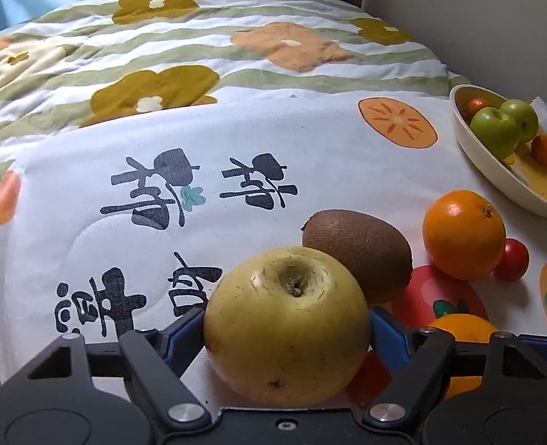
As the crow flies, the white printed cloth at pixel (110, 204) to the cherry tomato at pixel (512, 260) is 28 cm.
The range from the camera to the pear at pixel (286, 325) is 11 cm.
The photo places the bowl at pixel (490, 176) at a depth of 26 cm.
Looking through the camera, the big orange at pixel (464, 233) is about 18 cm away.
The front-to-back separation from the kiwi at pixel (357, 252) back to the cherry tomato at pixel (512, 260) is 3 cm.
